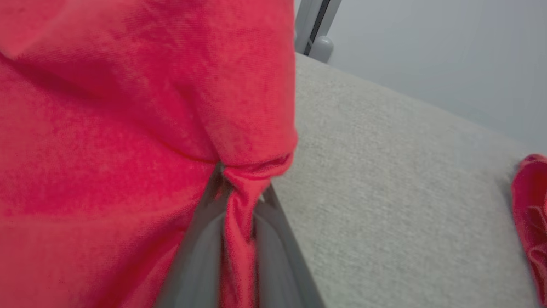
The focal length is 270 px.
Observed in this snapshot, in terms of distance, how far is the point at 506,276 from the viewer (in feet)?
0.48

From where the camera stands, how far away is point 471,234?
158mm

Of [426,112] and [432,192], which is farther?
[426,112]

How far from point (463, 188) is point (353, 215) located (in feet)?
0.29

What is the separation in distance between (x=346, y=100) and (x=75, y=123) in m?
0.18

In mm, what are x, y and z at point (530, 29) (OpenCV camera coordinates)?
(365, -176, 404)

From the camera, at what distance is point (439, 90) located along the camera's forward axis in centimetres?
51.0

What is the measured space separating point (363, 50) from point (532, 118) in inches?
12.07

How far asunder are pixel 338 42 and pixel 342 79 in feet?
1.04

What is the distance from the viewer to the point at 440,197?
170mm

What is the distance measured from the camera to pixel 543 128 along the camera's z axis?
1.618 ft

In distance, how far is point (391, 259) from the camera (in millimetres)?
135

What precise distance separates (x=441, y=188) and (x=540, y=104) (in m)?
0.46

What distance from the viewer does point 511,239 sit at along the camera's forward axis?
165mm

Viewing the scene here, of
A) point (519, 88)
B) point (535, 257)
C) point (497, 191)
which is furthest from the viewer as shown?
point (519, 88)

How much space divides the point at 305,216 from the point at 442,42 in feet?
1.50

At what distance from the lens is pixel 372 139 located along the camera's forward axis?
18.8 cm

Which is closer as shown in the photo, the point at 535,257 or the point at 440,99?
the point at 535,257

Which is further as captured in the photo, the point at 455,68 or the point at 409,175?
the point at 455,68

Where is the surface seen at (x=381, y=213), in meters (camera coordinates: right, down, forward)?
(0.057, 0.031, 0.150)

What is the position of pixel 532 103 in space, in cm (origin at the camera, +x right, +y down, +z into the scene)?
(42.3, -8.3, 47.2)

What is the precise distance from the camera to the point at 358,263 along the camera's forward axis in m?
0.13

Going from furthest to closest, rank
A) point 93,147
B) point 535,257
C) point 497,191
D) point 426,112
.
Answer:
1. point 426,112
2. point 497,191
3. point 535,257
4. point 93,147
